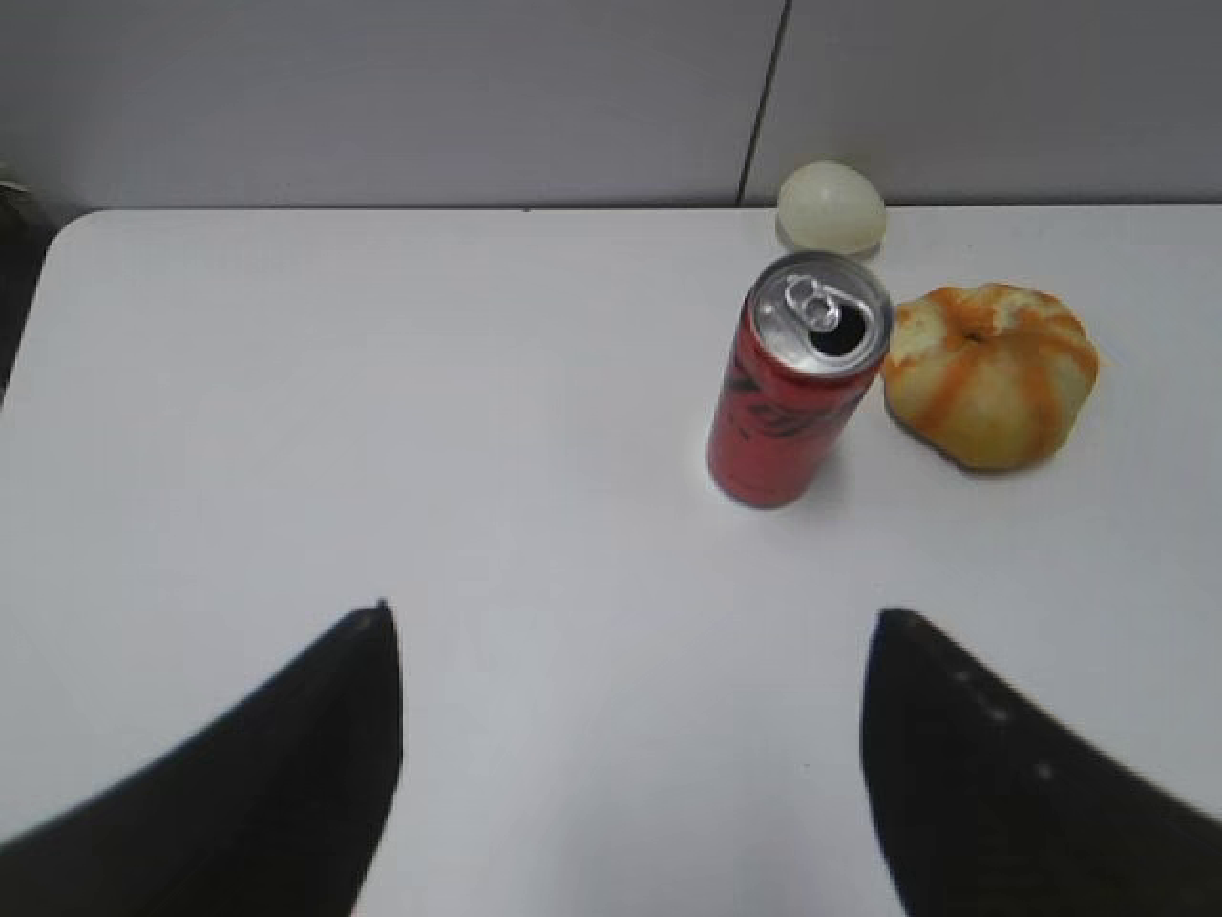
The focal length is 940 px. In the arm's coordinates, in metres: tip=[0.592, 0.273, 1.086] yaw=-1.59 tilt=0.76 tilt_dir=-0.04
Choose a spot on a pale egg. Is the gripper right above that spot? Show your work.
Pale egg: pixel (829, 209)
Spot straight below the gripper: (604, 778)
Gap right in the image ≈ 0.115 m
Gap up in the image ≈ 0.281 m
Image right, in the arm's axes = (cos(yaw), sin(yaw)) = (cos(-1.59), sin(-1.59)) = (-0.019, -1.000)
Image up, in the arm's axes = (-sin(yaw), cos(yaw)) = (1.000, -0.019)
Move = gap right × image right + gap up × image up = 0.115 × (-0.019, -1.000) + 0.281 × (1.000, -0.019) = (0.279, -0.120) m
New position = tip + move = (0.592, 0.273) + (0.279, -0.120) = (0.871, 0.153) m
Distance to move = √(0.279² + (-0.120)²) = 0.304 m
Lined up (within 0.02 m)? 0.304 ≥ 0.02, so no
